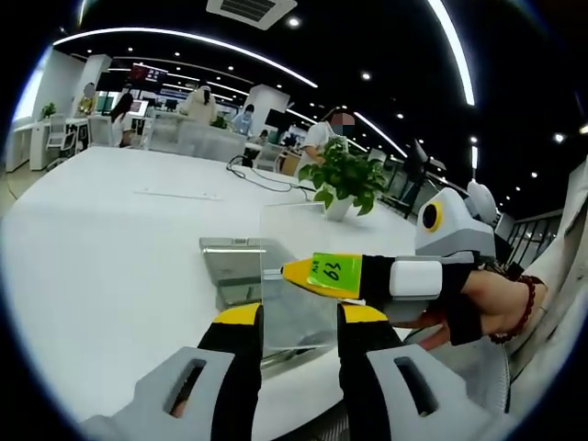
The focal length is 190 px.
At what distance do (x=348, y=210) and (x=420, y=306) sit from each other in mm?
990

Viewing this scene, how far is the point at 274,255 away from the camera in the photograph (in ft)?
0.474

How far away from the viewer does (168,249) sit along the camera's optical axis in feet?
0.929

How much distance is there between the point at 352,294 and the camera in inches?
3.95

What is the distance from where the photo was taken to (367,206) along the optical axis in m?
0.719

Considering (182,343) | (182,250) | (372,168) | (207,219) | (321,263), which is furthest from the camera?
(372,168)

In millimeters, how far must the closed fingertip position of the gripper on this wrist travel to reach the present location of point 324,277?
29

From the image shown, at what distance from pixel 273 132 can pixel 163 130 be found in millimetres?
2891

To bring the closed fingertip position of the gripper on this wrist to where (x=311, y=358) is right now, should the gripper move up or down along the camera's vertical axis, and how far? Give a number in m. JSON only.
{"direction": "down", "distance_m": 0.122}

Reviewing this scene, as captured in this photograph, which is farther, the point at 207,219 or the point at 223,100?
the point at 223,100

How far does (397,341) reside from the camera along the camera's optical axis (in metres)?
0.061

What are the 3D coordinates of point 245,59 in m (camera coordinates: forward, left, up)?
(3.501, 1.326, 4.037)

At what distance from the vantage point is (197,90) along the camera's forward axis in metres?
1.636

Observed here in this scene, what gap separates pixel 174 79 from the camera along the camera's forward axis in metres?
3.812

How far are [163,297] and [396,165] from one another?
5.988 meters

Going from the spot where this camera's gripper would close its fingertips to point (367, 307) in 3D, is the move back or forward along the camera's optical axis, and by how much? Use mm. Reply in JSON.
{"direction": "back", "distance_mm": 20}

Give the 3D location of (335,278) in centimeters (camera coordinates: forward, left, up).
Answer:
(10.5, -2.1, -3.4)

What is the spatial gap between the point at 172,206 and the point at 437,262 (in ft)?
1.700

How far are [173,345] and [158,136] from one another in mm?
1818

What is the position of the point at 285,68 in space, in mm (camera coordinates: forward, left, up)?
(3396, 297, 3413)

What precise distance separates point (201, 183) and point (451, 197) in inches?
27.62

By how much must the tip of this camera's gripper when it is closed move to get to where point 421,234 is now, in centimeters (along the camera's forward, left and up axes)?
(4.1, -11.3, 4.4)

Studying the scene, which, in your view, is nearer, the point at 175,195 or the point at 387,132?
the point at 175,195

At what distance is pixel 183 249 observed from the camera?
0.302 m

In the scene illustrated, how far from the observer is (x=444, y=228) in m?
0.125

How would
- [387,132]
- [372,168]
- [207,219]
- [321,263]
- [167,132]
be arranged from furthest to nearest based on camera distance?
[387,132] > [167,132] > [372,168] > [207,219] > [321,263]
